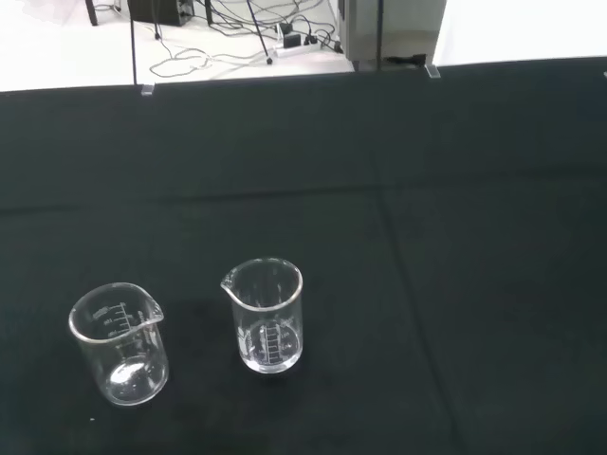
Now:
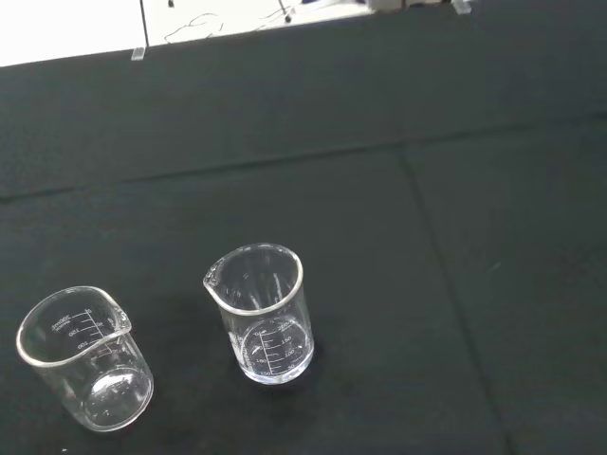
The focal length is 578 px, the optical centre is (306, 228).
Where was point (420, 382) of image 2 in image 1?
[387, 377]
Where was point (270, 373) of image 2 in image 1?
[268, 362]
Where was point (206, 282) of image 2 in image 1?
[223, 285]
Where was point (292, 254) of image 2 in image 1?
[294, 268]
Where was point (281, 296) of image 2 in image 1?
[281, 301]
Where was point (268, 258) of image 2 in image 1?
[275, 269]
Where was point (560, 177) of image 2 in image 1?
[504, 223]
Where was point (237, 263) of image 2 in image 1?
[249, 272]
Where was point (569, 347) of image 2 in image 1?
[504, 355]
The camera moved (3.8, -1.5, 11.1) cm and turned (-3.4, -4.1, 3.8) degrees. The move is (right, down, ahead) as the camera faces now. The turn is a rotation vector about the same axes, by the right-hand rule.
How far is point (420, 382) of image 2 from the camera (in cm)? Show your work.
Same point in image 1: (387, 377)
Lens distortion: small
Corrected for the turn = (387, 377) rotated by (3.4, 4.1, -3.8) degrees = (437, 336)
Shift in y = 336 - 382 = -46 px
Pixels from centre = 336 - 228 = 108 px
Depth = (focal length × move down - pixels from centre × move ahead) / shift = (578 × (-1.5) - 108 × 11.1) / (-46) = (-867 - 1198.8) / (-46) = -2065.8 / (-46) = 44.9 cm
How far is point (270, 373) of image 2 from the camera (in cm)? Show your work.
Same point in image 1: (268, 362)
Lens distortion: small
Corrected for the turn = (268, 362) rotated by (3.4, 4.1, -3.8) degrees = (317, 327)
Shift in x = 317 - 270 = 47 px
Pixels from centre = 317 - 306 = 11 px
Depth = (focal length × move right - pixels from centre × move ahead) / shift = (578 × 3.8 - 11 × 11.1) / 47 = (2196.4 - 122.1) / 47 = 2074.3 / 47 = 44.1 cm
